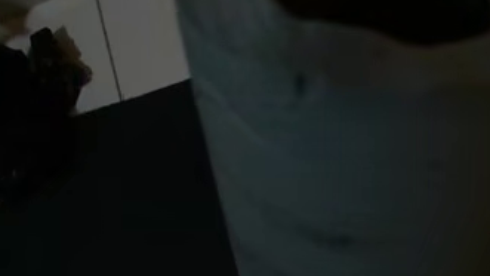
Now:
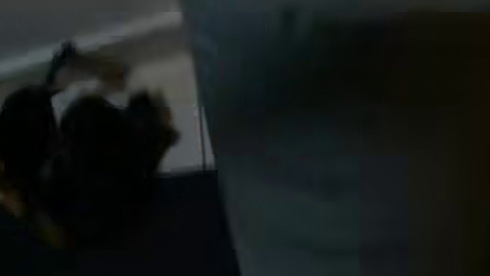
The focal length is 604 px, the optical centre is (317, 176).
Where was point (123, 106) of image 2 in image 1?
[26, 49]
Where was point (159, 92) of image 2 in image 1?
[62, 30]
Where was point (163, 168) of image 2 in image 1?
[80, 108]
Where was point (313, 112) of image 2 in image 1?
moved
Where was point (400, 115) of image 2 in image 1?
moved
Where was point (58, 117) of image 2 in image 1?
out of view
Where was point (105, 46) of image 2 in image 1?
out of view
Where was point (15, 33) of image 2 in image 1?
out of view
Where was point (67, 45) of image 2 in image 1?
out of view
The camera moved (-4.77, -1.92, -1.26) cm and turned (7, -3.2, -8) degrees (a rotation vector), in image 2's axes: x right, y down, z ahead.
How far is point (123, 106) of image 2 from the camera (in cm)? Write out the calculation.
Match in image 1: (26, 49)
Lens distortion: small
With the camera's turn undone = (26, 49) rotated by (-7, 3.2, 8) degrees = (86, 91)
Disparity in x = 86 - 123 = -37 px
Pixels from centre = 86 - 317 = -231 px
Depth = (focal length * move right - pixels from centre * move ahead) / disparity = (604 * (-4.77) - (-231) * (-1.26)) / (-37) = (-2881.08 - 291.06) / (-37) = -3172.14 / (-37) = 85.7 cm
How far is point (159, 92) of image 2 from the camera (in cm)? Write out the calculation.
Match in image 1: (62, 30)
Lens distortion: small
With the camera's turn undone = (62, 30) rotated by (-7, 3.2, 8) degrees = (123, 78)
Disparity in x = 123 - 159 = -36 px
Pixels from centre = 123 - 317 = -194 px
Depth = (focal length * move right - pixels from centre * move ahead) / disparity = (604 * (-4.77) - (-194) * (-1.26)) / (-36) = (-2881.08 - 244.44) / (-36) = -3125.52 / (-36) = 86.8 cm
